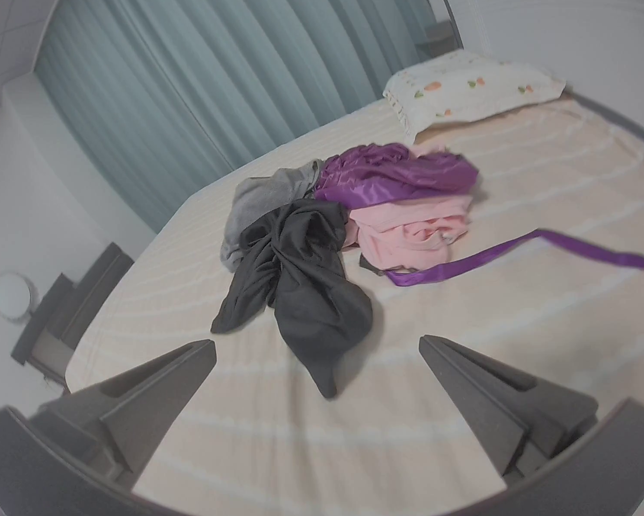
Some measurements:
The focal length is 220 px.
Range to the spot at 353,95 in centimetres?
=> 115.7 cm
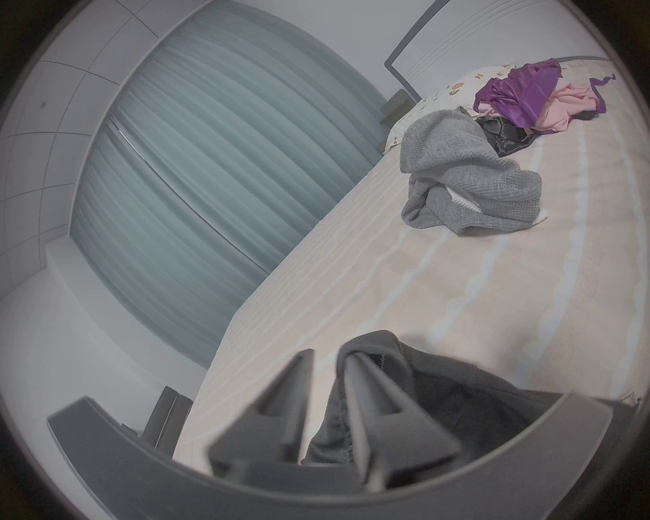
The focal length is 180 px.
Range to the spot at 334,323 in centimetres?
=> 26.1 cm
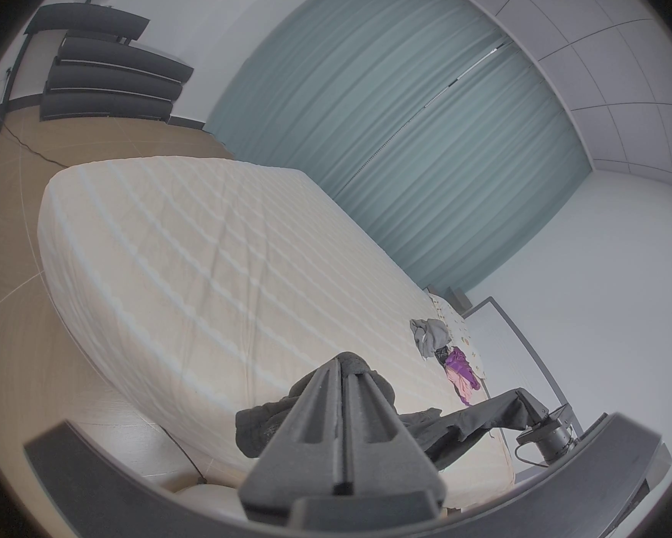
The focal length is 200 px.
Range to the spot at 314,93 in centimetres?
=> 136.5 cm
